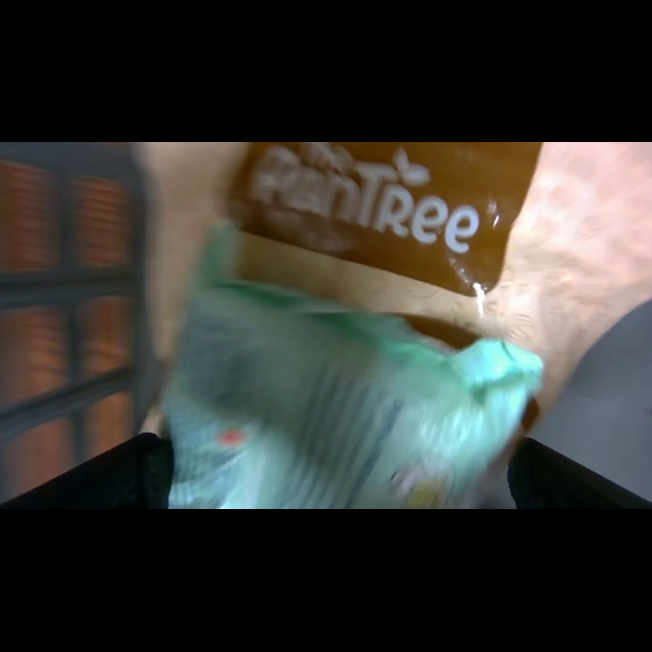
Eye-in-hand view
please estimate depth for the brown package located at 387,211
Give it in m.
0.079m.

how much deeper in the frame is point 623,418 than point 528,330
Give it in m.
0.021m.

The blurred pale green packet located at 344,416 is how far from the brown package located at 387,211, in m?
0.047m.

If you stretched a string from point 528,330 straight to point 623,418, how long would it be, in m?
0.054m.

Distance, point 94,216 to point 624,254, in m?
0.140m.

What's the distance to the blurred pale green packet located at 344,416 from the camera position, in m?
0.074m.

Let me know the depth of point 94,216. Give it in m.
0.103m.

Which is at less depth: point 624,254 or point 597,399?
Point 624,254.

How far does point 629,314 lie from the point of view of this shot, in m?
0.088m.

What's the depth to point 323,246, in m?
0.083m.

